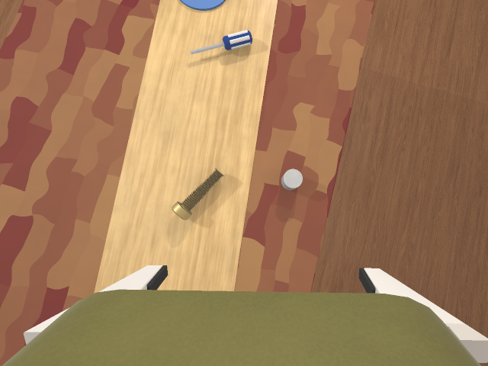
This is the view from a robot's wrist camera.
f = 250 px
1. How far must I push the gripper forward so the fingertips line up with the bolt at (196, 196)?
Estimated 268 mm.
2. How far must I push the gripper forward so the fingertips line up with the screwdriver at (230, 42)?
Estimated 363 mm.
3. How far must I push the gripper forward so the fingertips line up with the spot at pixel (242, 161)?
Estimated 316 mm.
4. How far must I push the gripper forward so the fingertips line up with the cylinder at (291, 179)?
Estimated 282 mm.
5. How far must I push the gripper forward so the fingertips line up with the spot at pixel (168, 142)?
Estimated 314 mm.
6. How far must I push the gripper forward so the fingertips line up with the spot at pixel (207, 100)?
Estimated 347 mm.
